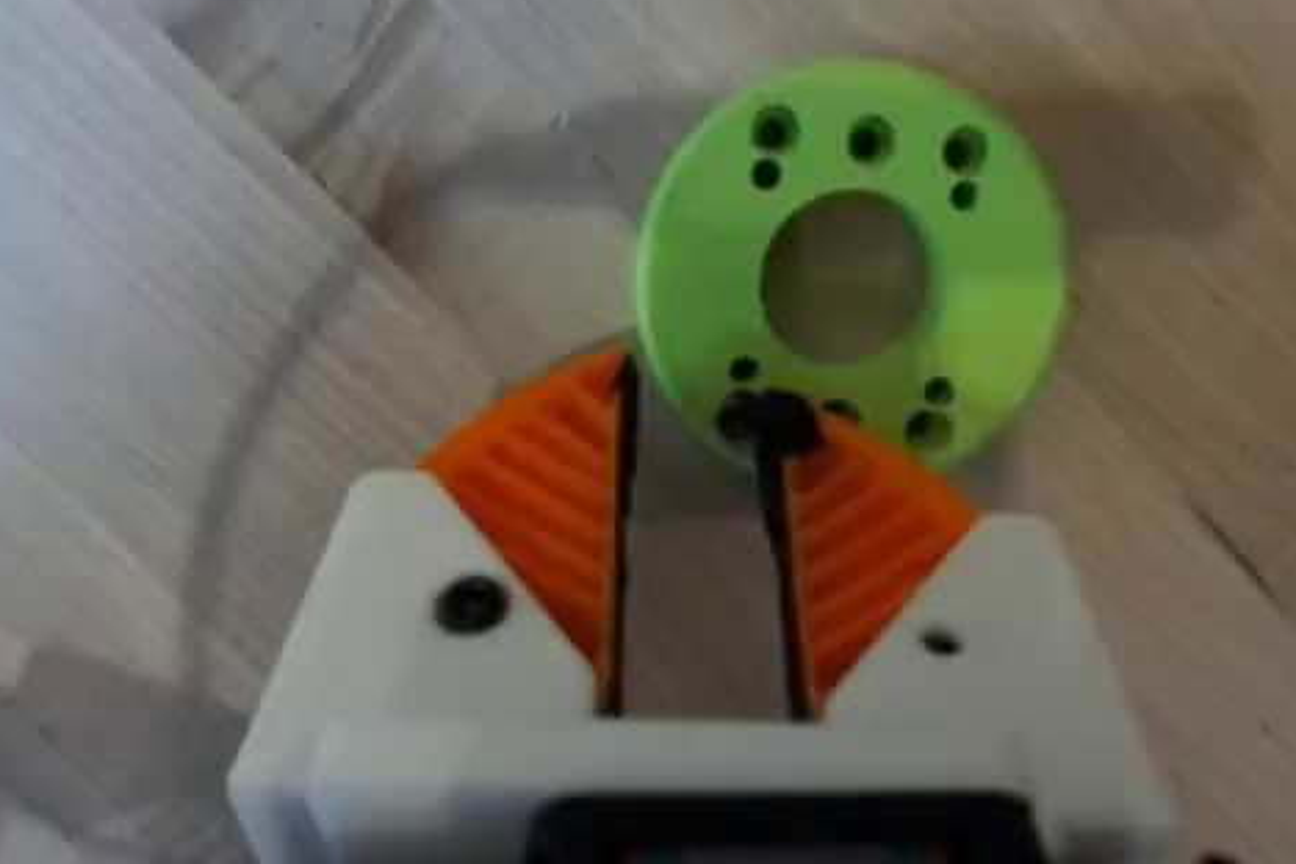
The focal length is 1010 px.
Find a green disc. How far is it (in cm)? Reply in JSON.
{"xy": [843, 128], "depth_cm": 19.9}
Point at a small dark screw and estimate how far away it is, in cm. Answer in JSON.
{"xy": [474, 599], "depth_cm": 14.4}
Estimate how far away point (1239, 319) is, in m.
0.225
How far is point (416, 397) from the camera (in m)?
0.225
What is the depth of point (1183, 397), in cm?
22.7
